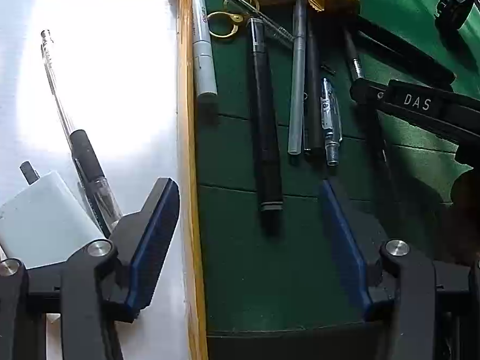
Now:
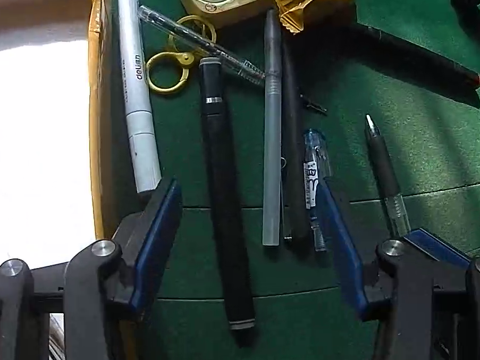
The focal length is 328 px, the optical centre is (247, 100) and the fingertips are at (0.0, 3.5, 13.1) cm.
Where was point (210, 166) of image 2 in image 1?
[252, 89]
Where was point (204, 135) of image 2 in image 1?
[249, 69]
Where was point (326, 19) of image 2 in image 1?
[339, 10]
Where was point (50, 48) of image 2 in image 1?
out of view
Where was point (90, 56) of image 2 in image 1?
out of view
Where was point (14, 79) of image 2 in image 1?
[96, 6]
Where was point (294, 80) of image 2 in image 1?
[314, 46]
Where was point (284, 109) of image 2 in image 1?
[307, 62]
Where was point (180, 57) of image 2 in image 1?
[232, 16]
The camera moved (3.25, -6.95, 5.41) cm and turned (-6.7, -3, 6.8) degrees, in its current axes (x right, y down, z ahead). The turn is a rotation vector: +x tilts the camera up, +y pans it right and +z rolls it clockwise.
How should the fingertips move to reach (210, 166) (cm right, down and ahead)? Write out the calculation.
Same point in image 1: (252, 89)
Lens distortion: small
Corrected for the turn = (252, 89) rotated by (6.7, 3, -6.8) degrees = (266, 49)
Shift in y = 49 − 166 = -117 px
Pixels from centre = 49 − 100 = -51 px
Depth = (focal length × move down − pixels from centre × move ahead) ÷ shift = (328 × (-6.95) − (-51) × 5.41) ÷ (-117) = (-2279.6 − (-275.91)) ÷ (-117) = -2003.69 ÷ (-117) = 17.1 cm
Right of the camera = (x − centre x) × depth ÷ focal length = (210 − 247) × 17.1 ÷ 328 = -1.9 cm
Down from the camera = (y − centre y) × depth ÷ focal length = (166 − 100) × 17.1 ÷ 328 = 3.4 cm
From the fingertips = (right, down, depth) − fingertips = (-1.9, 3.4, 17.1) − (0.0, 3.5, 13.1) = (-1.9, -0.1, 4.0) cm
Between the fingers? no
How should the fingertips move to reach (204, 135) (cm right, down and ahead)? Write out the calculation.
Same point in image 1: (249, 69)
Lens distortion: small
Corrected for the turn = (249, 69) rotated by (6.7, 3, -6.8) degrees = (260, 29)
Shift in y = 29 − 135 = -106 px
Pixels from centre = 29 − 100 = -71 px
Depth = (focal length × move down − pixels from centre × move ahead) ÷ shift = (328 × (-6.95) − (-71) × 5.41) ÷ (-106) = (-2279.6 − (-384.11)) ÷ (-106) = -1895.49 ÷ (-106) = 17.9 cm
Right of the camera = (x − centre x) × depth ÷ focal length = (204 − 247) × 17.9 ÷ 328 = -2.3 cm
Down from the camera = (y − centre y) × depth ÷ focal length = (135 − 100) × 17.9 ÷ 328 = 1.9 cm
From the fingertips = (right, down, depth) − fingertips = (-2.3, 1.9, 17.9) − (0.0, 3.5, 13.1) = (-2.3, -1.6, 4.8) cm
Between the fingers? no
